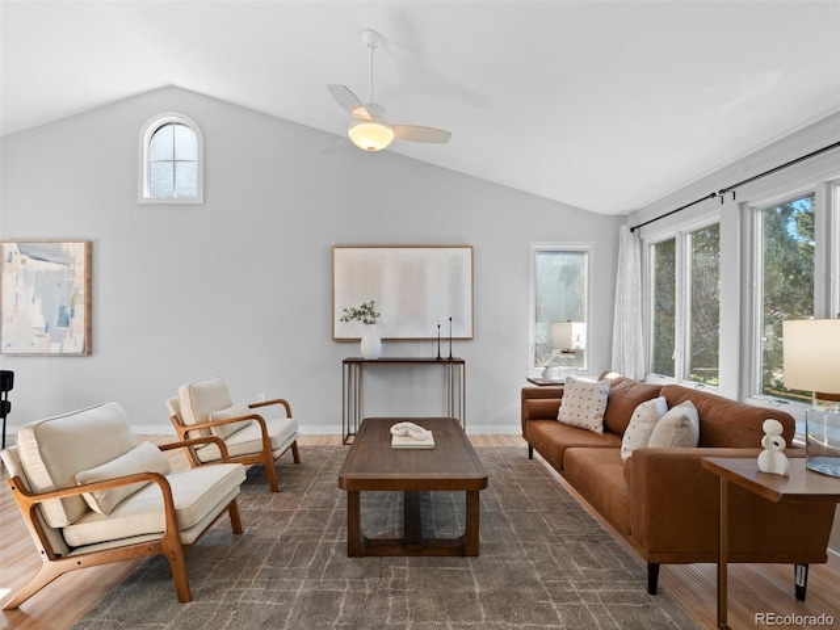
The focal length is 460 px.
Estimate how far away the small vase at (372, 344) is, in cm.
479.3
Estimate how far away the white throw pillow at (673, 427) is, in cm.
234.8
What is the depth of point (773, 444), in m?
1.761
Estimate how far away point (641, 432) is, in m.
2.676
